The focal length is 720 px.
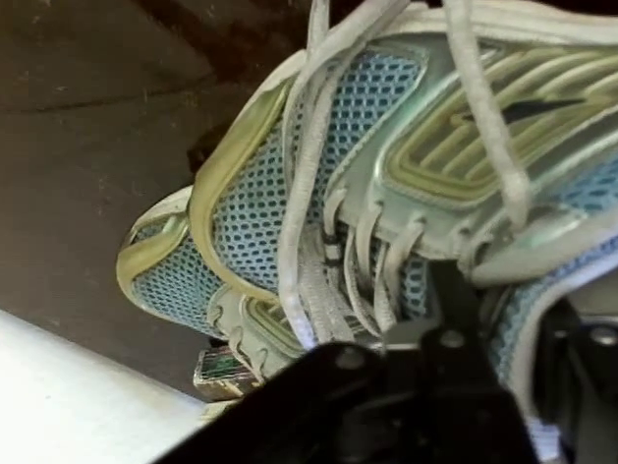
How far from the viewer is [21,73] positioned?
0.376m

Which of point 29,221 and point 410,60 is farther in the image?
point 29,221

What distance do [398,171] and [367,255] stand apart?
2.4cm

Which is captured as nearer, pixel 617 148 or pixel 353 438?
pixel 353 438

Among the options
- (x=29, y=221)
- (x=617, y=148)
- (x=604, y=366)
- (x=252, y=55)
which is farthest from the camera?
(x=29, y=221)

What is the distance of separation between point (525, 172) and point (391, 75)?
60mm

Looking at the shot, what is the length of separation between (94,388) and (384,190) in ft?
1.735

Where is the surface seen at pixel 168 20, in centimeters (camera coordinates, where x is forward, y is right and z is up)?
(30.7, -5.9, 8.9)

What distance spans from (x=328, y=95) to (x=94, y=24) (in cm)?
16.7

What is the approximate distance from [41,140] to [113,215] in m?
0.062

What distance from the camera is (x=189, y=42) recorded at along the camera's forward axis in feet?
1.025

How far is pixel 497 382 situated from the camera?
0.108 metres

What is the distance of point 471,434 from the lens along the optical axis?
0.308 ft

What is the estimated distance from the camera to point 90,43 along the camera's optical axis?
337 millimetres

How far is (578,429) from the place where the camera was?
0.123 meters

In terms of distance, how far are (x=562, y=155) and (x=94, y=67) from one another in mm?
261

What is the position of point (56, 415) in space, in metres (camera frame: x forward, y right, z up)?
(0.636, -0.213, -0.156)

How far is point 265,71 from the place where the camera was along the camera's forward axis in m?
0.308

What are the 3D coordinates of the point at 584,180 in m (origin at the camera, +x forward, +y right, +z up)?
(0.143, 0.056, 0.011)

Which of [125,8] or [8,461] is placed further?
[8,461]

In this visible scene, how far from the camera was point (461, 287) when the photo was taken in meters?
0.150

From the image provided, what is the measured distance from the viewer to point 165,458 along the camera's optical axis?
0.325ft

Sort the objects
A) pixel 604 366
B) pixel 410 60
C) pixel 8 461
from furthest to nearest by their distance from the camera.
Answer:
pixel 8 461
pixel 410 60
pixel 604 366
